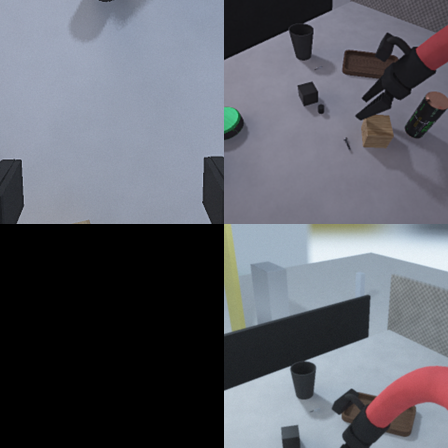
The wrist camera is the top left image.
The point at (58, 186) has a depth from the camera of 21.4 cm.
The distance of the point at (58, 186) from the point at (154, 175) is about 4.7 cm.
Looking through the camera, the point at (154, 175) is about 20.9 cm away.
